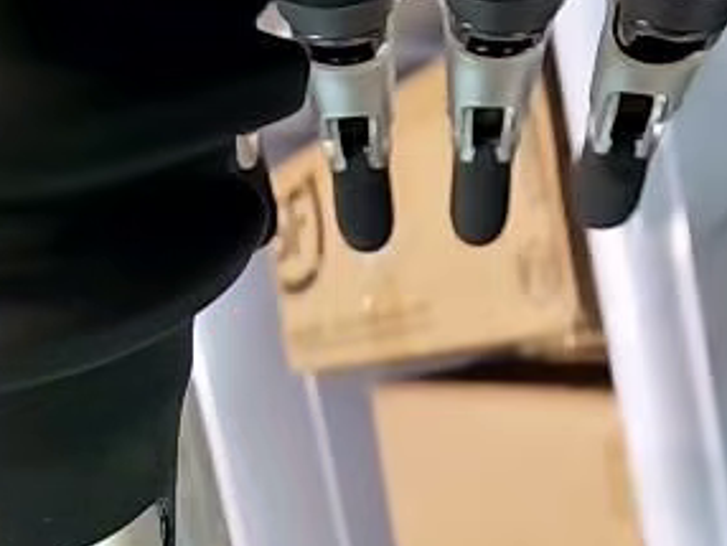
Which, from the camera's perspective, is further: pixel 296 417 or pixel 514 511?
pixel 296 417

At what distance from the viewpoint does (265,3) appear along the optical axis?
65mm

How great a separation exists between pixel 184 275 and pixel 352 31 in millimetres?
84

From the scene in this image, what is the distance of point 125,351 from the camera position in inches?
2.64

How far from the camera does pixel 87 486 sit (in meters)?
0.076

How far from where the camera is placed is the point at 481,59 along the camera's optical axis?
0.478ft

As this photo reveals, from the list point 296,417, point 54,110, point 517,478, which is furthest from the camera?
point 296,417

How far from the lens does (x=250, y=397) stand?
59.4 centimetres

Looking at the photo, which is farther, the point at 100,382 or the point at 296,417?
the point at 296,417

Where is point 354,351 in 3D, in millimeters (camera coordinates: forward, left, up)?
(527, 6, -52)

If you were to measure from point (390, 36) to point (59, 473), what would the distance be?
10.1 centimetres

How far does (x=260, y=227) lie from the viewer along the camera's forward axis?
76mm

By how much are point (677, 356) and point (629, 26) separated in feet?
0.665

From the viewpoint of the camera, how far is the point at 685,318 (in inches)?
11.74

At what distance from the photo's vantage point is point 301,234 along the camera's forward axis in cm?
55.5

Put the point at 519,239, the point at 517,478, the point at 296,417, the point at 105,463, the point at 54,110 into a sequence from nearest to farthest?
the point at 54,110
the point at 105,463
the point at 519,239
the point at 517,478
the point at 296,417

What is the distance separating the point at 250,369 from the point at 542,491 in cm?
24.5

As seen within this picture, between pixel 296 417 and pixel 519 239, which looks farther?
pixel 296 417

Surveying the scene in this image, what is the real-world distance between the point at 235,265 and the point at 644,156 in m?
0.106

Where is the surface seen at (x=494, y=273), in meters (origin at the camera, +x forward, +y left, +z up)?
(0.405, -0.067, 0.000)

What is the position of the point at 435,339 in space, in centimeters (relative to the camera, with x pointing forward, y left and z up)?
(45.0, -4.1, -3.8)

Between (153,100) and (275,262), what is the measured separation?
21.17 inches

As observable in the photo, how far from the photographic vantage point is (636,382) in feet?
0.966
